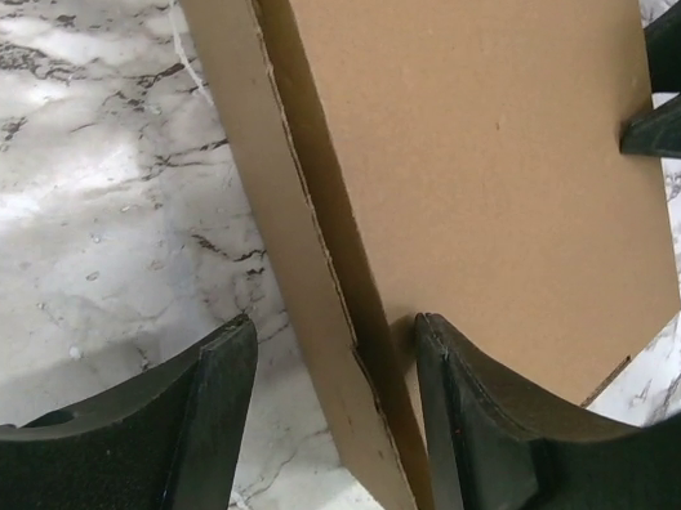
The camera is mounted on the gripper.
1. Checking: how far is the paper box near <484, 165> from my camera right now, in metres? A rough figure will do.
0.16 metres
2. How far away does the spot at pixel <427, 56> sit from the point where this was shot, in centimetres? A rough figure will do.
15 centimetres
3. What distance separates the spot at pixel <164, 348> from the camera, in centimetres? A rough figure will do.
17 centimetres
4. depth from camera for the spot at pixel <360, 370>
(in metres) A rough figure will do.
0.15 metres
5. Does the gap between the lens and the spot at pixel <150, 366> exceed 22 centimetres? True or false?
false
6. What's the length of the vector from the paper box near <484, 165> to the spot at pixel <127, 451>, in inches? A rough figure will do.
5 inches
